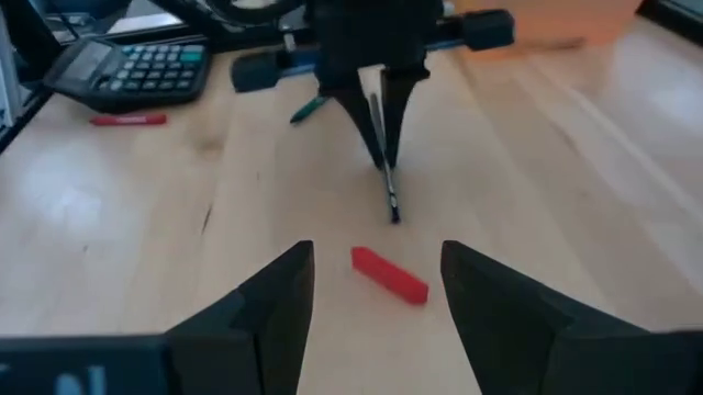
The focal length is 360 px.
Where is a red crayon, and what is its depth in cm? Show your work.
Position in the image: (401, 283)
Edge pixels: (351, 251), (426, 298)
Size in pixels = sqrt((426 - 351)**2 + (298 - 251)**2) = 89 px
True size ~ 5.1 cm
Distance from the camera = focal length * true size / size in pixels = 360 * 5.1 / 89 = 20.6 cm
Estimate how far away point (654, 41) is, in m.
0.375
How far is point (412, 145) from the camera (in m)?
0.298
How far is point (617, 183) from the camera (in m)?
0.249
